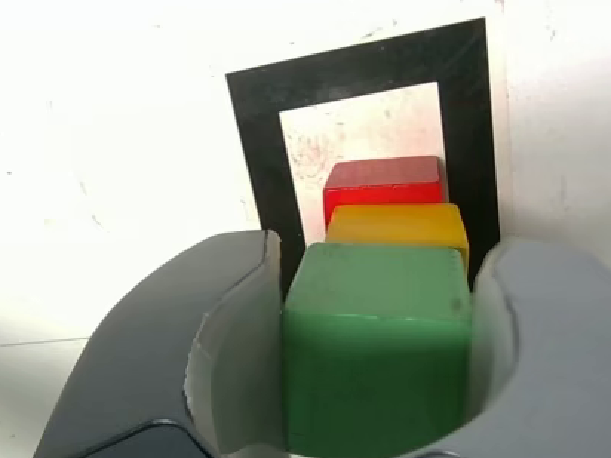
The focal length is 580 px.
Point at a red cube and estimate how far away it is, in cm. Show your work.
Pixel: (384, 184)
Edge pixels: (323, 196), (441, 171)
Size in the image = sqrt((441 - 323)**2 + (196 - 171)**2) = 121 px
Physical size ~ 4.2 cm
Distance = focal length * physical size / size in the image = 580 * 4.2 / 121 = 20.1 cm
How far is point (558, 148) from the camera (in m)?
0.216
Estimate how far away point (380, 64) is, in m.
0.215
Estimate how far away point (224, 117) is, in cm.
23.6
